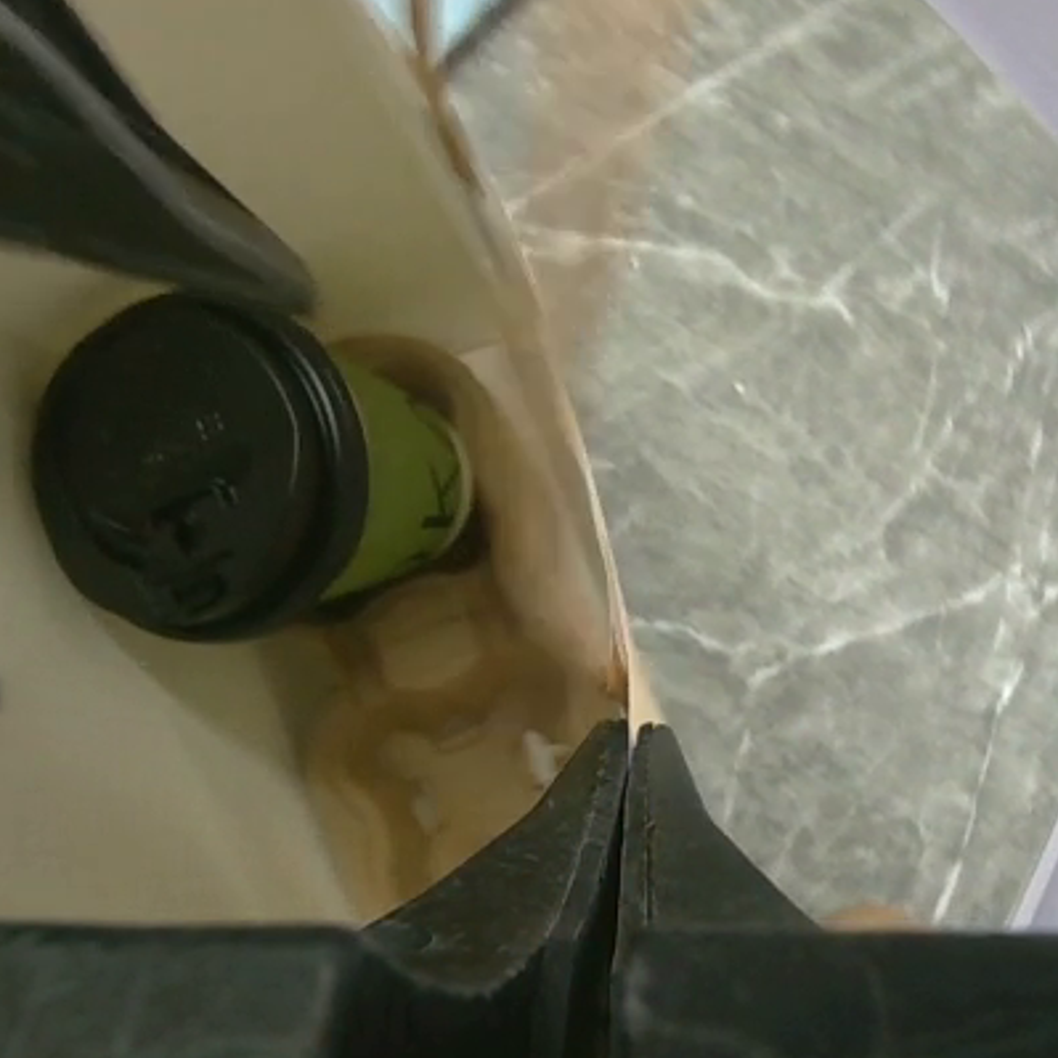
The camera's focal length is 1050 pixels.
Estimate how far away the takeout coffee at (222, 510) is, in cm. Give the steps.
Real size ≈ 8.6 cm
Edge pixels: (149, 629), (325, 345)
Apparent size = √((325 - 149)² + (629 - 345)²) = 334 px
Depth = focal length × real size / apparent size = 1050 × 8.6 / 334 = 27.0 cm
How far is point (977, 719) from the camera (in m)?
0.530
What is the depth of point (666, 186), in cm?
50.2
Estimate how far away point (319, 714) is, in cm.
35.0
